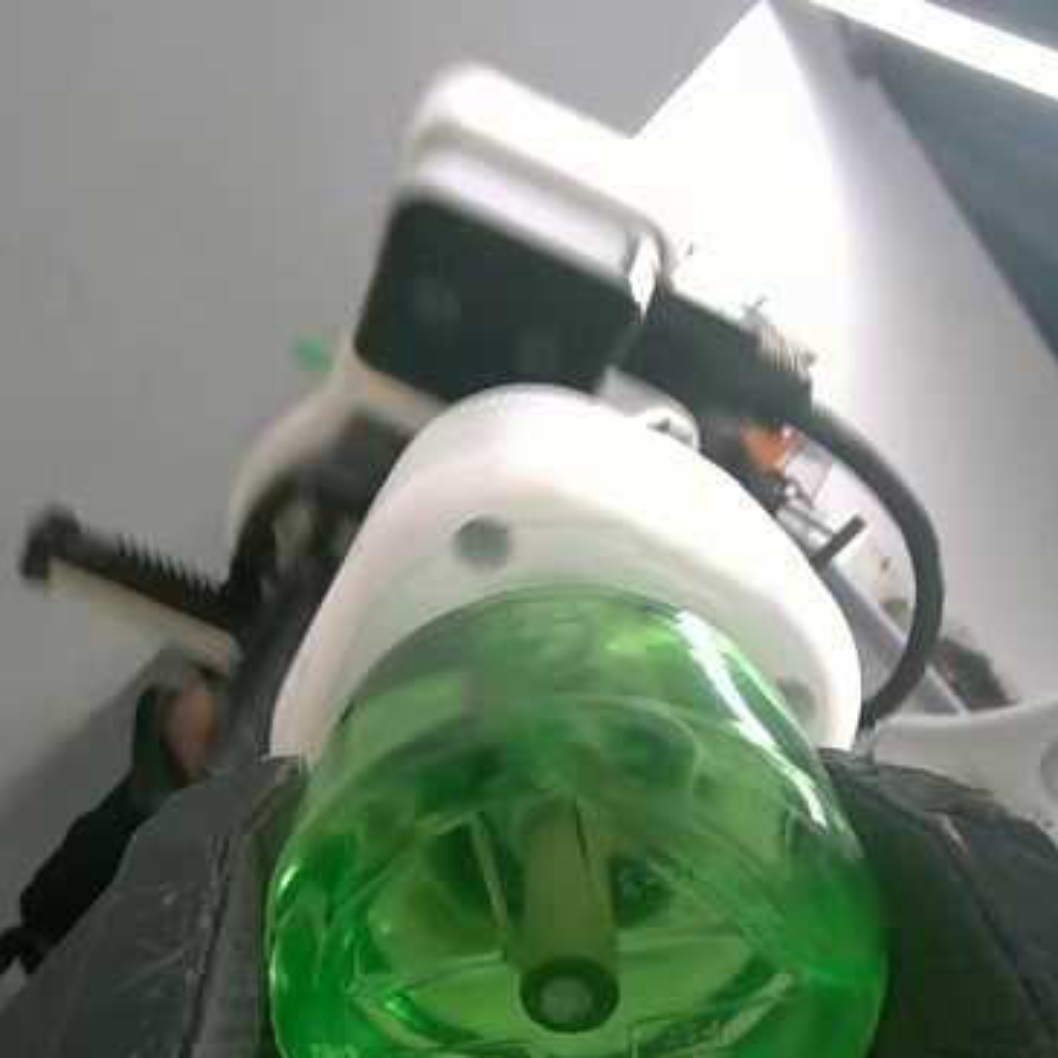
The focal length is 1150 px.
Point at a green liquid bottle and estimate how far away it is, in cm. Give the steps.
Location: (581, 943)
Endpoints: (271, 902), (873, 902)
Apparent size = 873 - 271 = 602 px
Physical size ≈ 4.3 cm
Depth = focal length × physical size / apparent size = 1150 × 4.3 / 602 = 8.2 cm
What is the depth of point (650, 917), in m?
0.081
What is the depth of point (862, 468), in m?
0.188
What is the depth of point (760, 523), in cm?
12.5
